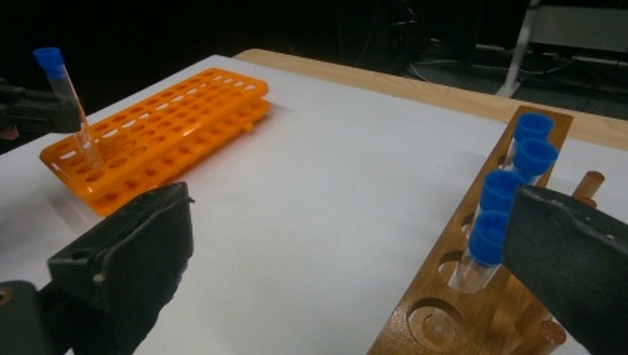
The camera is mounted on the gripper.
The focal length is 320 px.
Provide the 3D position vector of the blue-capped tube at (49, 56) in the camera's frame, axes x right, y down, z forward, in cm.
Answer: [-19.9, -9.1, 24.2]
